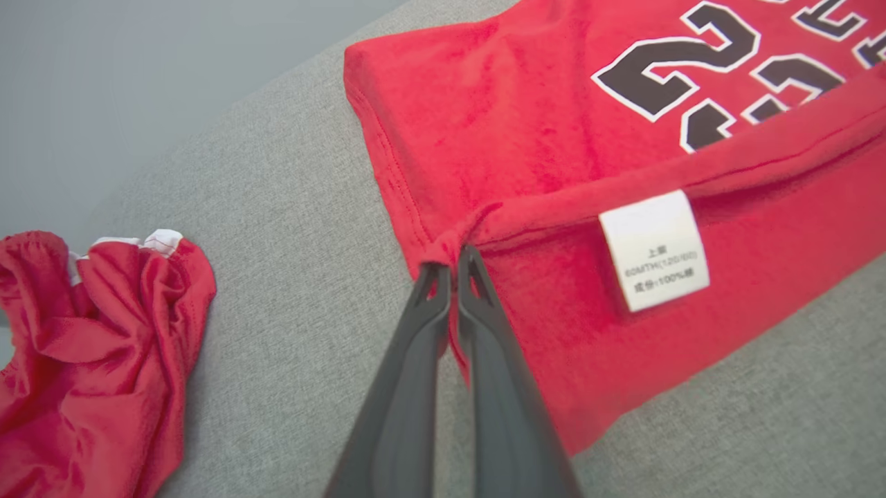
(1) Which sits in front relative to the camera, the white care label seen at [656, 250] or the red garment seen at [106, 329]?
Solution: the white care label
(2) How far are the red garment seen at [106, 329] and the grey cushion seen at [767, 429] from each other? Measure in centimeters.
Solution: 29.0 centimeters
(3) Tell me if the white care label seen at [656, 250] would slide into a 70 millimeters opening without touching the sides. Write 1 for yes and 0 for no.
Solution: 1
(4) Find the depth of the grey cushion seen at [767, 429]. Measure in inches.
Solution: 4.4 inches
